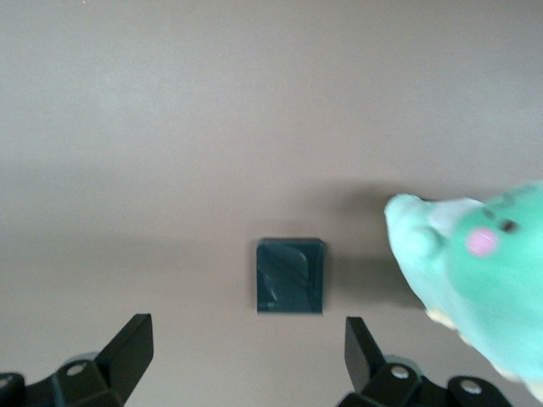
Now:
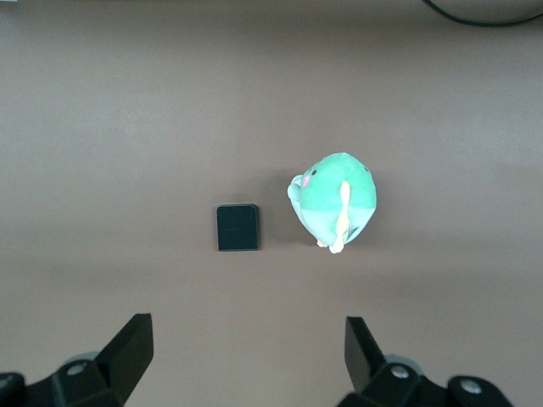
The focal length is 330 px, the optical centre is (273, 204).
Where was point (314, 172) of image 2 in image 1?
[508, 226]
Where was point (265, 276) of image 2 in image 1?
[327, 351]
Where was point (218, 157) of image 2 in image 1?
[262, 156]
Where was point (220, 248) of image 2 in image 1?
[259, 308]
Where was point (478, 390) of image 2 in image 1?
on the gripper
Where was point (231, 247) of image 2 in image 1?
[278, 308]
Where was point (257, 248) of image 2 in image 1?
[321, 311]
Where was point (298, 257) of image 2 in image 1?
[384, 325]
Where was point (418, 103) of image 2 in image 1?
out of view
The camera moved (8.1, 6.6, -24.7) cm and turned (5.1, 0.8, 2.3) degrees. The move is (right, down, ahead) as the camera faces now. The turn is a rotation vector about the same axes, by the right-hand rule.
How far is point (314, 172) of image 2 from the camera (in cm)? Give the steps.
Same point in image 1: (508, 226)
Lens distortion: small
With the camera's turn undone = (508, 226) rotated by (-5.1, -0.8, -2.3) degrees = (504, 246)
Shift in x = 504 - 314 = 190 px
Pixels from centre = 504 - 273 = 231 px
Depth = (focal length * move right - pixels from centre * move ahead) / shift = (330 * 8.1 - 231 * (-24.7)) / 190 = (2673 - (-5705.7)) / 190 = 8378.7 / 190 = 44.1 cm
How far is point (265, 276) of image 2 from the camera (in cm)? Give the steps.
Same point in image 1: (327, 351)
Lens distortion: small
With the camera's turn undone = (327, 351) rotated by (-5.1, -0.8, -2.3) degrees = (331, 385)
Shift in y = 385 - 276 = 109 px
Pixels from centre = 385 - 204 = 181 px
Depth = (focal length * move down - pixels from centre * move ahead) / shift = (330 * 6.6 - 181 * (-24.7)) / 109 = (2178 - (-4470.7)) / 109 = 6648.7 / 109 = 61.0 cm
